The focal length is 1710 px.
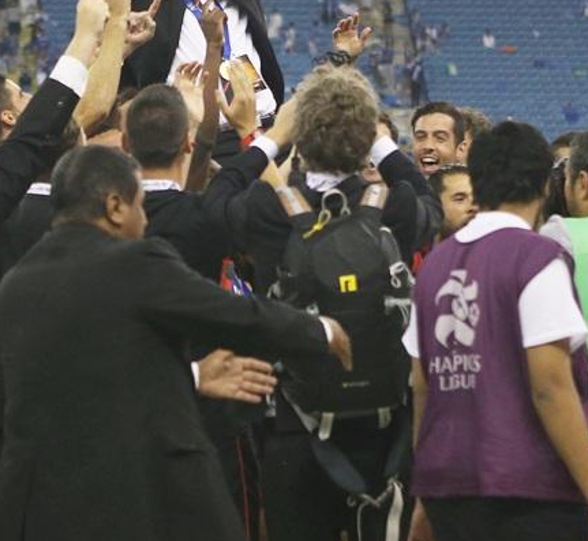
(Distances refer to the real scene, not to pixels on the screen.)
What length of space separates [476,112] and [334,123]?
2.73 meters

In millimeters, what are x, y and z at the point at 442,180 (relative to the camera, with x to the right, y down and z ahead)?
(606, -367, 6959)

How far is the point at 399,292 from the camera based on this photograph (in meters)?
5.60

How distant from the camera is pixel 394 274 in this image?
5599mm

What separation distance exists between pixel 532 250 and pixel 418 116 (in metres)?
3.13

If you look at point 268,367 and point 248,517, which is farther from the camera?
point 248,517

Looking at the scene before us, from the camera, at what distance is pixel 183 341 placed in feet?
16.4

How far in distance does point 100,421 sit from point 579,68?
1568 inches

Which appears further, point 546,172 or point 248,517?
point 248,517

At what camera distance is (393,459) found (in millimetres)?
5739

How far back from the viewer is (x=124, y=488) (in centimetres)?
483

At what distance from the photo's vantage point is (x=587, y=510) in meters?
4.99

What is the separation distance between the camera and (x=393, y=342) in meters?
5.64

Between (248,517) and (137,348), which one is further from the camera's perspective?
(248,517)

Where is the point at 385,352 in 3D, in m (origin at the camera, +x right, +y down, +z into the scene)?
(0.30, 0.27, 5.62)

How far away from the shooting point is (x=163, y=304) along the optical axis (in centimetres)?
483

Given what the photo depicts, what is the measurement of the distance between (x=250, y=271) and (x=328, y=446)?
142 cm

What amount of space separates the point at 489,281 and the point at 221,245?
4.30 feet

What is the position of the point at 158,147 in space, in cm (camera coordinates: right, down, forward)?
(-46, -42, 582)

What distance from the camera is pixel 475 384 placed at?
5027 mm

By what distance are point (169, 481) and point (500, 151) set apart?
141 centimetres
